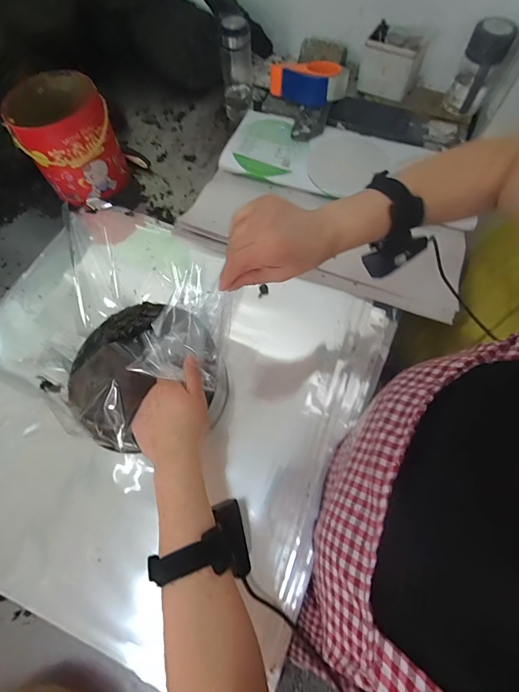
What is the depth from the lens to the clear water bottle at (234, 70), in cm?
82.1
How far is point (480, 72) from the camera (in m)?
0.727
